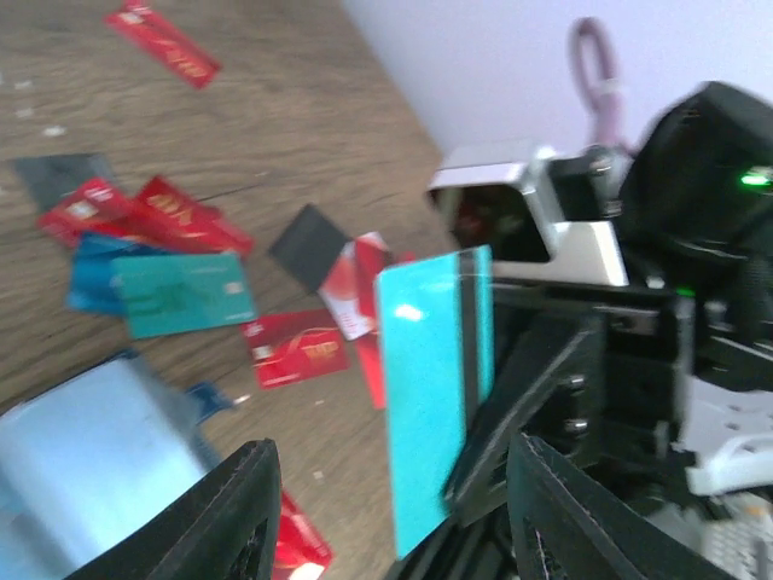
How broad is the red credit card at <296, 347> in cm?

5.2

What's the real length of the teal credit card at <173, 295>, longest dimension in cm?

8.4

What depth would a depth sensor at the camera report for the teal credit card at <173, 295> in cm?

30.8

